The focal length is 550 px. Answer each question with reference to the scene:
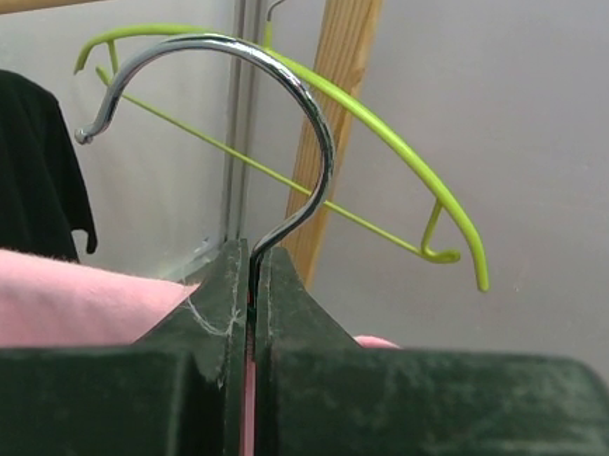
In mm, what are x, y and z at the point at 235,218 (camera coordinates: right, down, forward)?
(-119, -17, 929)

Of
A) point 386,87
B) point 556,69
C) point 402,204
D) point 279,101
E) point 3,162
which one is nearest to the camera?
point 3,162

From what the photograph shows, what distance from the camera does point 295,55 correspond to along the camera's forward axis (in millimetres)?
715

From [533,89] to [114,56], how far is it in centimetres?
44.2

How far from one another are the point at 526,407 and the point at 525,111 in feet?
1.894

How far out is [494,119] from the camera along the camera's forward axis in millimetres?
583

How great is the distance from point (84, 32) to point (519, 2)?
0.438 metres

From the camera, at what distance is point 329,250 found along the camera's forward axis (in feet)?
2.714

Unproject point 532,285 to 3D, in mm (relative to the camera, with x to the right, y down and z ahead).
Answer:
(252, 63, 637)

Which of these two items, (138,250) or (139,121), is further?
(138,250)

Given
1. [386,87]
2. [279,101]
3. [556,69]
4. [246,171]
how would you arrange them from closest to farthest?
1. [556,69]
2. [386,87]
3. [279,101]
4. [246,171]

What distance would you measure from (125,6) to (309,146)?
269mm

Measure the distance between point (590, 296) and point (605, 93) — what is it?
8.46 inches

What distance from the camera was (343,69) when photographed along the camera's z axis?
45.7 centimetres

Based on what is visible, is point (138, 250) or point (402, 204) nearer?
point (402, 204)

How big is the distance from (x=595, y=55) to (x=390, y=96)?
0.715ft

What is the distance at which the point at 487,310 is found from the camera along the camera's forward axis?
27.17 inches

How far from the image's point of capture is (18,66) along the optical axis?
521 mm

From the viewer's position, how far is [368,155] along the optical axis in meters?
0.707

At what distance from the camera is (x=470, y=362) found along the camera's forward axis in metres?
0.036

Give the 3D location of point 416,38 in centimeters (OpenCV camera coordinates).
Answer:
(12.1, -20.7, 59.8)

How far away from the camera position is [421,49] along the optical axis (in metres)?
0.600
